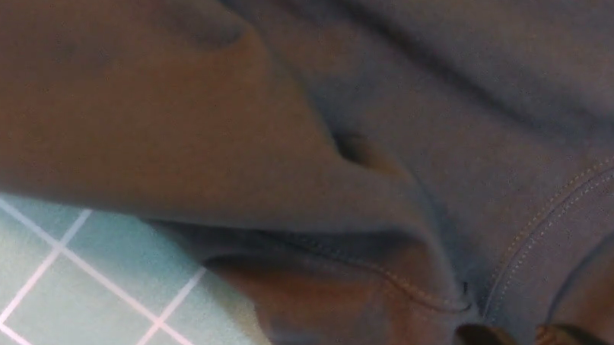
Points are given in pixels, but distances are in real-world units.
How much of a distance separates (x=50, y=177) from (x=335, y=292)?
0.363 feet

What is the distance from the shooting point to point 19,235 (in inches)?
10.36

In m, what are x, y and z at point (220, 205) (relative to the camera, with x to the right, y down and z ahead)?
(-0.030, 0.012, 0.239)

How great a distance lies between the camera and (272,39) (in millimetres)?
254

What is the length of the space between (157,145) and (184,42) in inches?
1.57

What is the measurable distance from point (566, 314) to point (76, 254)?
189 mm

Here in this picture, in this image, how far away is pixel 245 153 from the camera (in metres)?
0.24

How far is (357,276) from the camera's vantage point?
253mm

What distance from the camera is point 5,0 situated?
24.5 cm

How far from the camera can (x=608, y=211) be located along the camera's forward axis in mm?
263

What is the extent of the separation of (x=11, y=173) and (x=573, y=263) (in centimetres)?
20.9

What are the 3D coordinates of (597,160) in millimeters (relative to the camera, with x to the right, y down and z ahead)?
(107, -4, 262)

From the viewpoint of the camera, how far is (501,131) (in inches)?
10.24

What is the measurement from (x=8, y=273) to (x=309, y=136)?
0.13 meters

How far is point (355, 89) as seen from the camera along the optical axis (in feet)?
0.84

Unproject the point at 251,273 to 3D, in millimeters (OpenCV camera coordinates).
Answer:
(-21, 38, 257)

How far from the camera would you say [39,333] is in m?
0.27
